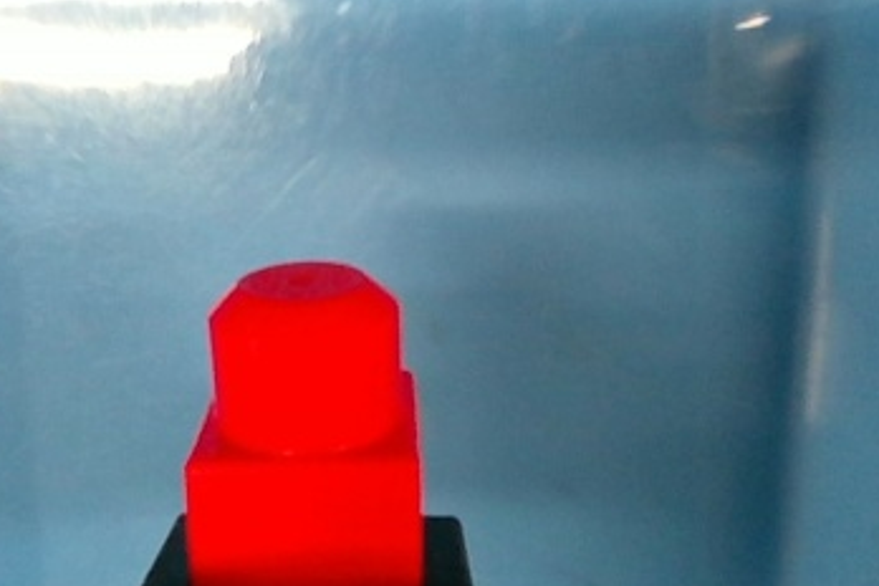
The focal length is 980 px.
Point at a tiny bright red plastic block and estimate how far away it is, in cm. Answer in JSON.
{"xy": [304, 463], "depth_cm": 12.7}
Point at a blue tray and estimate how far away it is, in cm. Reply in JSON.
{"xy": [640, 92], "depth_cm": 22.4}
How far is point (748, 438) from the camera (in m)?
0.240
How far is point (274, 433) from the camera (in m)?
0.129
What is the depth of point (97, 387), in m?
0.239
